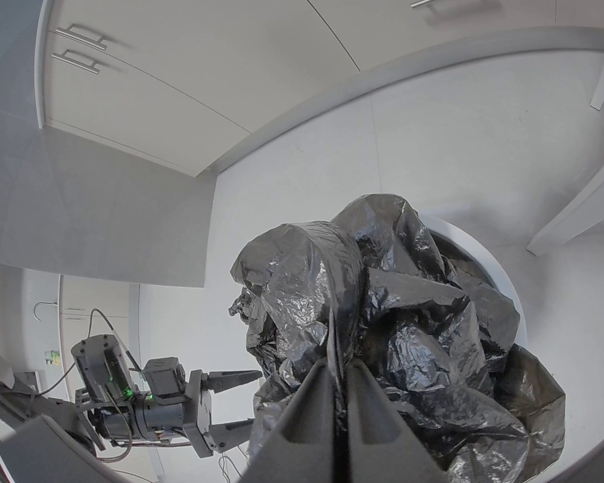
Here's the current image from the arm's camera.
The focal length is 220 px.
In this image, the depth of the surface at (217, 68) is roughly 15.5 inches.
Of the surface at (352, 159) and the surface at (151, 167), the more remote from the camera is the surface at (151, 167).
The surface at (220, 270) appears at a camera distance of 32.0 inches.
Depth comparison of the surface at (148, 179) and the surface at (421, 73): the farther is the surface at (148, 179).
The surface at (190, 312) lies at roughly 36.8 inches from the camera.
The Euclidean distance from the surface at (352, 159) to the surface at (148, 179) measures 28.7 inches.
